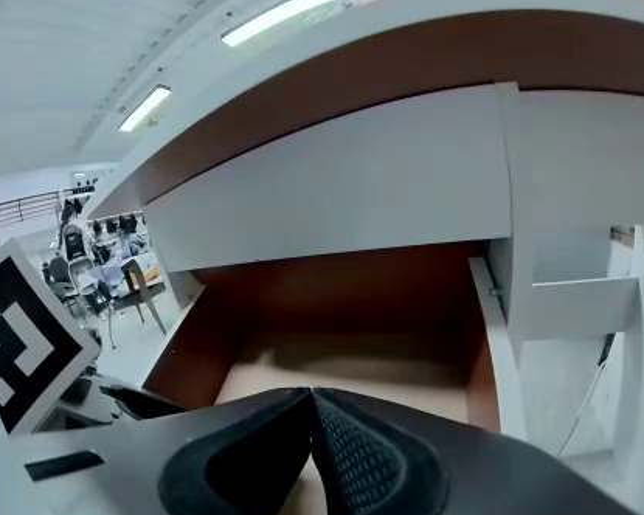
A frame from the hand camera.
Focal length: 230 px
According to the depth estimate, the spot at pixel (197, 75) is 2.56 m from the camera.
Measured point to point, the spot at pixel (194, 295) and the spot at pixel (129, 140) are 5.02 m apart.
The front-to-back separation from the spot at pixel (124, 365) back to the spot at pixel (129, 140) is 1.91 m.
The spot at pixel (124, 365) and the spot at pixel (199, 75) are 3.61 m apart.
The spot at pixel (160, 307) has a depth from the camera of 2.34 m.
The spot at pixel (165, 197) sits 0.20 m from the camera.
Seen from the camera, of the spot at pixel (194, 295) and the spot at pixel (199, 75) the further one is the spot at pixel (199, 75).
